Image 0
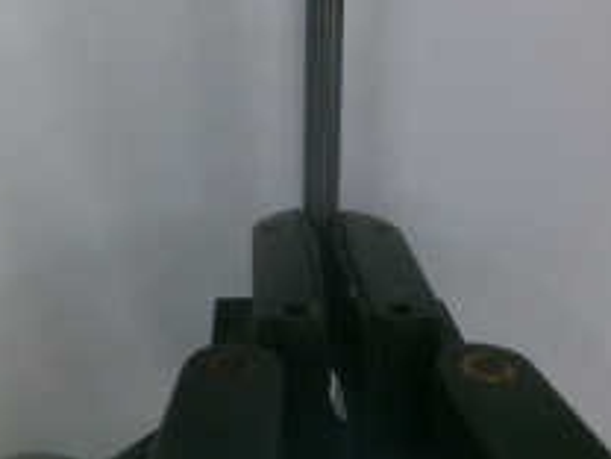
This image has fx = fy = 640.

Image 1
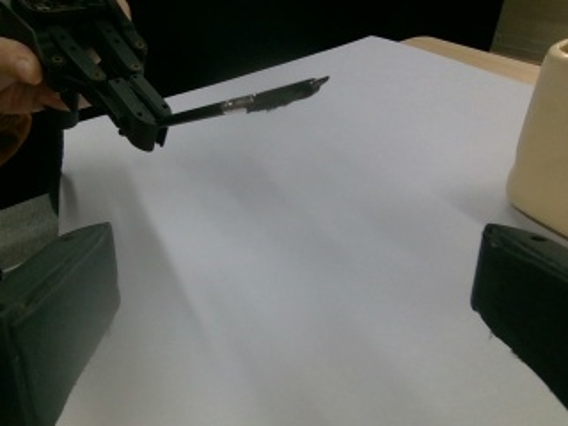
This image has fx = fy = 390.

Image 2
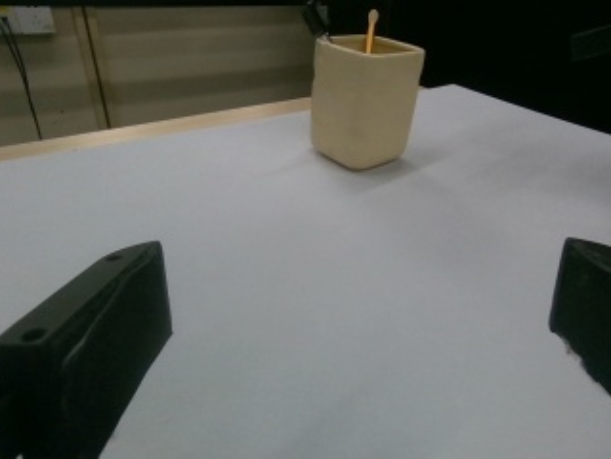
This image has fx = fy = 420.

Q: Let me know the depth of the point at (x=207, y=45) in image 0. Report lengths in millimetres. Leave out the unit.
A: 112
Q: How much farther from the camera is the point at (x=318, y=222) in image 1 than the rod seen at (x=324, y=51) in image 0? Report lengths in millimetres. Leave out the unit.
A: 189
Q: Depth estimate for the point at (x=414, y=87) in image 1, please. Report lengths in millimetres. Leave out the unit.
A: 461
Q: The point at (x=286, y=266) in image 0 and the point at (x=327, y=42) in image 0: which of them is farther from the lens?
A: point at (x=327, y=42) in image 0
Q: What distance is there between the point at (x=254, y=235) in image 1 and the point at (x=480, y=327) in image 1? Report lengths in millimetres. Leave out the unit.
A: 159
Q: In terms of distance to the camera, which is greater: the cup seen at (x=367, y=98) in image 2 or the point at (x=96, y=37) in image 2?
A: point at (x=96, y=37) in image 2
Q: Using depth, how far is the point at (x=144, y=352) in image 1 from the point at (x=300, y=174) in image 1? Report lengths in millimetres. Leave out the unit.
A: 198
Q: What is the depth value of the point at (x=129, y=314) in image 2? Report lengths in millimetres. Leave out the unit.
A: 75
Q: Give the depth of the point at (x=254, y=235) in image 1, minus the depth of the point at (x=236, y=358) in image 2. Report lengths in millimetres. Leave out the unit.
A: 79
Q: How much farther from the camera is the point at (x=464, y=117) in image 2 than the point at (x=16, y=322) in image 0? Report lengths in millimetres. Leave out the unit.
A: 451
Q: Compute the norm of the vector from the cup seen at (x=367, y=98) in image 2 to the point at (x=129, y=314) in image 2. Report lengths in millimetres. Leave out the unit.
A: 326
